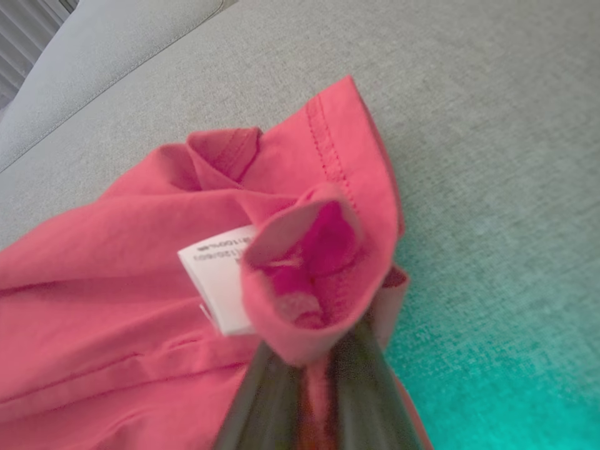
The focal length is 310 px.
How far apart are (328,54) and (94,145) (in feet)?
0.542

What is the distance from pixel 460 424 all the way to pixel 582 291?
0.147 feet

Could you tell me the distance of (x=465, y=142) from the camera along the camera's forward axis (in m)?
0.101

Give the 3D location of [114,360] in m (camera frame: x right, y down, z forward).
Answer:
(-0.061, 0.045, 0.099)

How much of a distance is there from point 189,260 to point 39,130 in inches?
22.83

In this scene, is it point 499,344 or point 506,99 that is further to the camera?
point 506,99

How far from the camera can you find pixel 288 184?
109mm

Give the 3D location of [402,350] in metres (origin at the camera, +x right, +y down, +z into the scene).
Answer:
(0.028, 0.034, 0.079)

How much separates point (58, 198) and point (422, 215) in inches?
8.31

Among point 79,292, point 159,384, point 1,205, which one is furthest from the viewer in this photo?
point 1,205

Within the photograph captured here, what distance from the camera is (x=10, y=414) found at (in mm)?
104

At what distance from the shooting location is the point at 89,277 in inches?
4.46

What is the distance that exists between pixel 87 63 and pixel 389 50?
0.560 meters

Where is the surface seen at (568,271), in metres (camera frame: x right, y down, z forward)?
(0.069, 0.012, 0.073)

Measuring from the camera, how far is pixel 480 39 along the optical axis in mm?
122

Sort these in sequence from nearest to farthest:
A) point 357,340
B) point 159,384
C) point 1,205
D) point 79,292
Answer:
point 357,340 < point 159,384 < point 79,292 < point 1,205

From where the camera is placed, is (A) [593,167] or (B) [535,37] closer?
(A) [593,167]

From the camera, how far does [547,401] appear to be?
0.207ft

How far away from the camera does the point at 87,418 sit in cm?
10.5

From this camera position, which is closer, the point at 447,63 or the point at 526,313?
the point at 526,313

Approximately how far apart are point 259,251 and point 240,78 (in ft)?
0.439

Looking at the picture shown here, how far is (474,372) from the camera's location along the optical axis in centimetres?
7.1

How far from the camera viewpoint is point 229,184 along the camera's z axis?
114 mm
